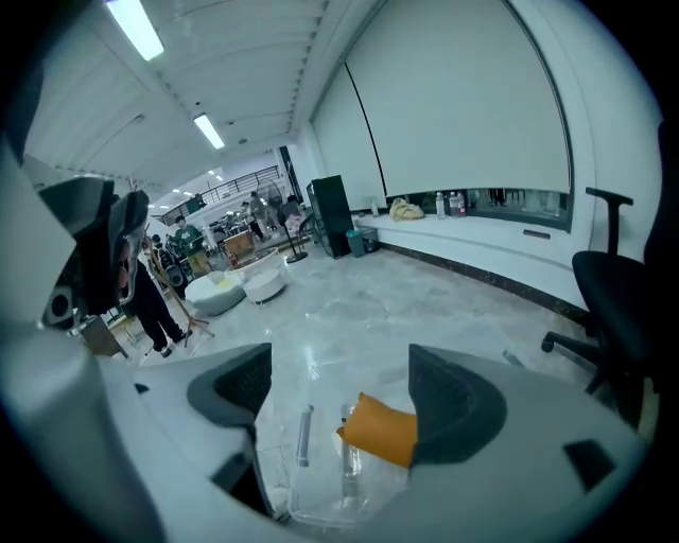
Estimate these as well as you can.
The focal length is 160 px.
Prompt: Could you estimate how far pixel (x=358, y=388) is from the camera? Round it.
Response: Looks like 0.59 metres.

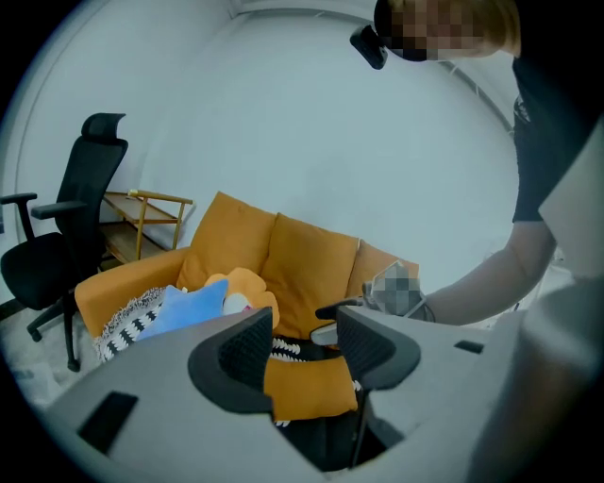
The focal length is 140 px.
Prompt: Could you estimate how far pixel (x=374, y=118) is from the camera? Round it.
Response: Looks like 0.58 metres.

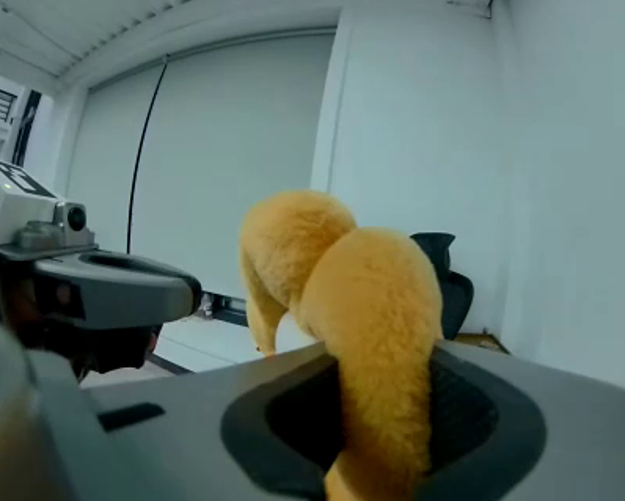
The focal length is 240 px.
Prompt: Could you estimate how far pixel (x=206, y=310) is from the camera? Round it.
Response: Looks like 1.72 metres.

